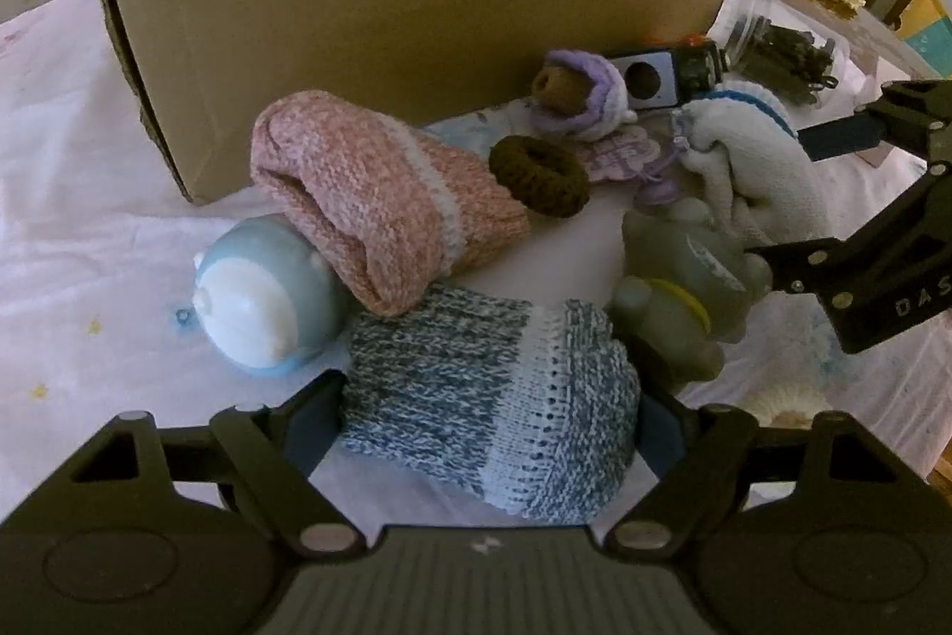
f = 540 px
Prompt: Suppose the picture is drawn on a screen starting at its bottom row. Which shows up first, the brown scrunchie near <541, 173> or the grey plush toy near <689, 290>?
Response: The grey plush toy

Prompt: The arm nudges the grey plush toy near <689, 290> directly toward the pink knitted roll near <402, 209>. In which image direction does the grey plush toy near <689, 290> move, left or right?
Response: Left

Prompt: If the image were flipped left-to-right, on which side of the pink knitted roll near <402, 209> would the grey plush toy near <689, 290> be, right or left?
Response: Left

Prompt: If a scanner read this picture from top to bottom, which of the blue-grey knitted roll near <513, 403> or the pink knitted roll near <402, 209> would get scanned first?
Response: The pink knitted roll

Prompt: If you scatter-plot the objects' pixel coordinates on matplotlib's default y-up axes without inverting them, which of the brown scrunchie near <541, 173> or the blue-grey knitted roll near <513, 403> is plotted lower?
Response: The brown scrunchie

